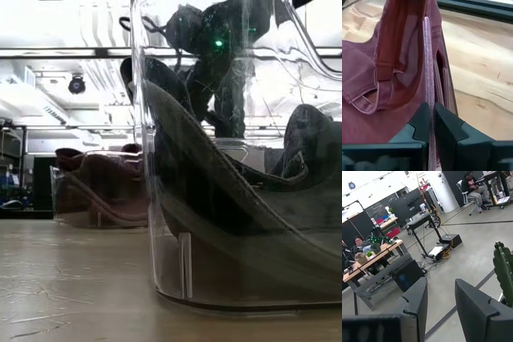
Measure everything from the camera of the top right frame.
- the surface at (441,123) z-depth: 8.0 cm
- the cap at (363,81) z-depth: 21.1 cm
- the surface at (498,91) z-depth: 23.2 cm
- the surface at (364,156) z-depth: 3.3 cm
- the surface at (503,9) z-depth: 25.0 cm
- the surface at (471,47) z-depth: 26.1 cm
